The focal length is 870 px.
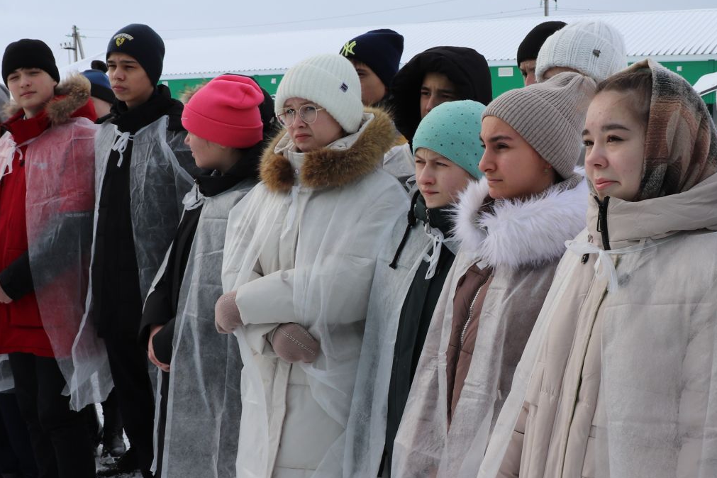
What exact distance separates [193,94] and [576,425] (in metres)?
2.34

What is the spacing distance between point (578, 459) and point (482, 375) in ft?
1.77

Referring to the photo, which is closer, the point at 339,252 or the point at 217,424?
the point at 339,252

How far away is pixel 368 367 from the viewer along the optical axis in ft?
9.04

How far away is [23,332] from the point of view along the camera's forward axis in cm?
404

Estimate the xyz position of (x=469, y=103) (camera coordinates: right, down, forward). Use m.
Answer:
(0.32, -0.39, 2.52)

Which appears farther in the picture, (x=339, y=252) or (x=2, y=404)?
(x=2, y=404)

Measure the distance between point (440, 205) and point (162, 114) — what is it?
184 centimetres

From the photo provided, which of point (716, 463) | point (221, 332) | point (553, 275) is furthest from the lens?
point (221, 332)

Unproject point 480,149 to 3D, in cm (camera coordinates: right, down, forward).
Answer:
(35, -26, 250)

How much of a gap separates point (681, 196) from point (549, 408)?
1.64 feet

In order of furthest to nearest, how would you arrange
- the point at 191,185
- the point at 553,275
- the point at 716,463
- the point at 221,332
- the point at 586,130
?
1. the point at 191,185
2. the point at 221,332
3. the point at 553,275
4. the point at 586,130
5. the point at 716,463

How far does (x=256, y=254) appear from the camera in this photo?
3020mm

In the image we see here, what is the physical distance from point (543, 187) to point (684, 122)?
644 mm

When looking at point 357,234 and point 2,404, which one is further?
point 2,404

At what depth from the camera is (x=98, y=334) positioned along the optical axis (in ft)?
13.0

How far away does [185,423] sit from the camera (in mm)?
3351

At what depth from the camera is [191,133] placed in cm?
349

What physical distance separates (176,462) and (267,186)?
1.11 meters

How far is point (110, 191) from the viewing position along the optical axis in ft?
12.9

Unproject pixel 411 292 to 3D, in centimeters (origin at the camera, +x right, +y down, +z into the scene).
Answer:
(16, 16, 260)

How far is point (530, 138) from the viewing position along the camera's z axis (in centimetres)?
213

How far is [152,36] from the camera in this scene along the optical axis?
400cm
